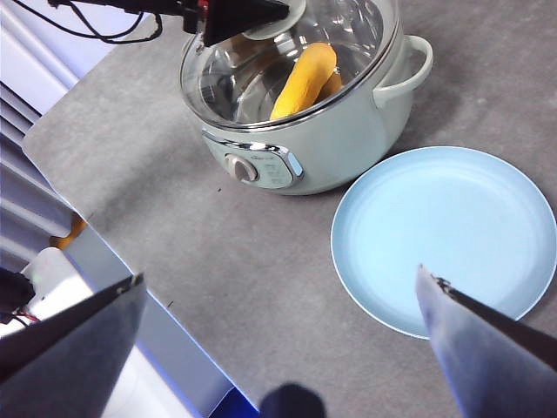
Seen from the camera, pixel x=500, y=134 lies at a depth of 0.427 m.
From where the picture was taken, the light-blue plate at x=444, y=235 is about 0.388 m away.
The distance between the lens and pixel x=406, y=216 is 0.411 m.
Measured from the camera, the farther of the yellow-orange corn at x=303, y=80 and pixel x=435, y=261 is the yellow-orange corn at x=303, y=80.
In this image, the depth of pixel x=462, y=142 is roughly 0.438 m.
